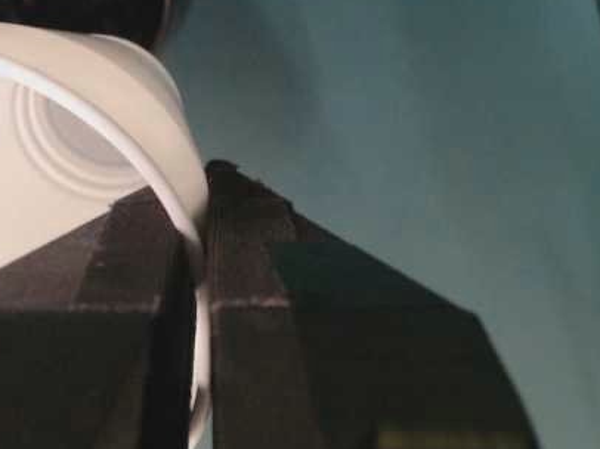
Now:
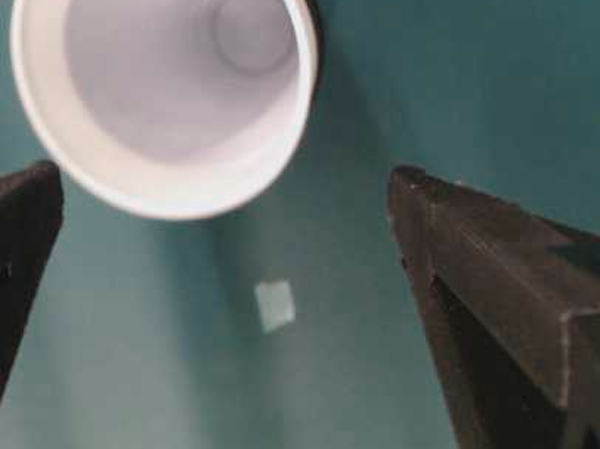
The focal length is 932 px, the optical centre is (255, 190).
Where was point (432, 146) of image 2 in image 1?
[330, 45]
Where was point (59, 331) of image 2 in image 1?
hidden
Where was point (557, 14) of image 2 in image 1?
out of view
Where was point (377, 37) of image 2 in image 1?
out of view
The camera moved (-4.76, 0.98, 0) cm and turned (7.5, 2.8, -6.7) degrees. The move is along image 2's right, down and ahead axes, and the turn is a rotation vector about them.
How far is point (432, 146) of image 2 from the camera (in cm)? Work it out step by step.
Same point in image 1: (330, 45)
Lens distortion: small
Corrected for the turn = (330, 45) rotated by (-7.5, -2.8, 6.7) degrees = (293, 175)
Disparity in x = 293 - 432 = -139 px
Pixels from centre = 293 - 255 = 38 px
Depth = (focal length * move right - pixels from centre * move ahead) / disparity = (932 * (-4.76) - 38 * 0) / (-139) = (-4436.32 - 0) / (-139) = -4436.32 / (-139) = 31.9 cm
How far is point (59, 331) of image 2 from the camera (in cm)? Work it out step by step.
Same point in image 1: hidden, so can't triangulate
Estimated depth: about 34.0 cm
